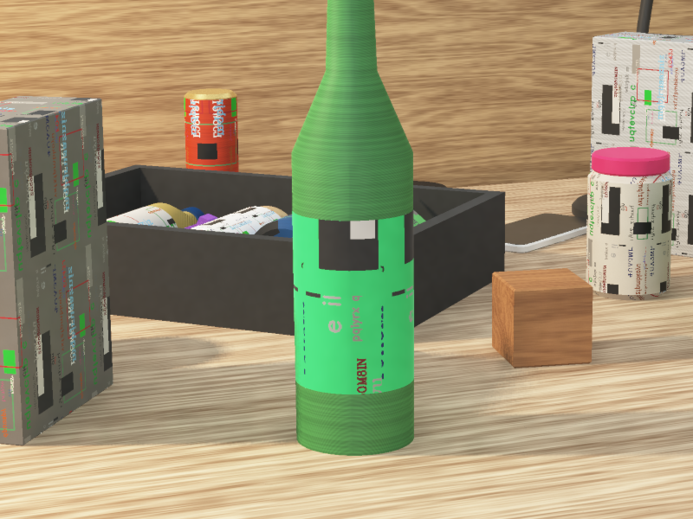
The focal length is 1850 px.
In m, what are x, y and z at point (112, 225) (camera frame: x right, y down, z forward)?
(-0.190, -0.028, 1.498)

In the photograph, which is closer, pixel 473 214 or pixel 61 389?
pixel 61 389

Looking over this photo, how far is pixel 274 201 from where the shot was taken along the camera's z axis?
1712mm

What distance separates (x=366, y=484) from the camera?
110.4 centimetres

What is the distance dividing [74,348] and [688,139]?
0.674m

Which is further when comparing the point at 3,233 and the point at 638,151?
the point at 638,151

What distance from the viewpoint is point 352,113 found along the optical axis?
44.18 inches

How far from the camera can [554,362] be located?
53.14 inches

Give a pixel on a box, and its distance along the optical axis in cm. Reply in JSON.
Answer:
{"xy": [52, 262], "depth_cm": 121.0}

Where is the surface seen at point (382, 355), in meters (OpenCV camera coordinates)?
(0.022, 0.060, 1.147)

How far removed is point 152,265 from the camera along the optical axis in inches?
58.55

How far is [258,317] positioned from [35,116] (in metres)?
0.326

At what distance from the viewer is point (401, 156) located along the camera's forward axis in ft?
3.712

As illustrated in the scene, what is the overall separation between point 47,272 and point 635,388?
415 mm

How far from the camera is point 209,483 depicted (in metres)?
1.110

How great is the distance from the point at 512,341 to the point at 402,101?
749 millimetres

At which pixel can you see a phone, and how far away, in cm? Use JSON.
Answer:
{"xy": [542, 232], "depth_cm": 177.8}

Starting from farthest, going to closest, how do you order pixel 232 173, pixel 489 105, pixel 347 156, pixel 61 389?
pixel 489 105
pixel 232 173
pixel 61 389
pixel 347 156

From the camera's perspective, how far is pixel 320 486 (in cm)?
110.2
